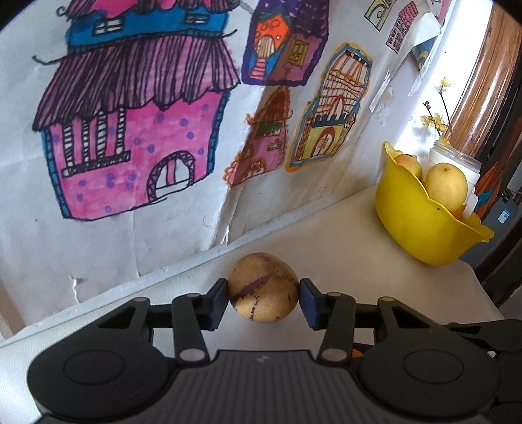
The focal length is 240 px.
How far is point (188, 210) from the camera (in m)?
0.119
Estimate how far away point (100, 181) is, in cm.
7.7
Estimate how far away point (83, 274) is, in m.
0.087
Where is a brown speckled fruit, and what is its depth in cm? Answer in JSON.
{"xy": [263, 286], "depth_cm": 13.2}
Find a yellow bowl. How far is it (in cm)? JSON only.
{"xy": [417, 221], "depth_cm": 25.3}
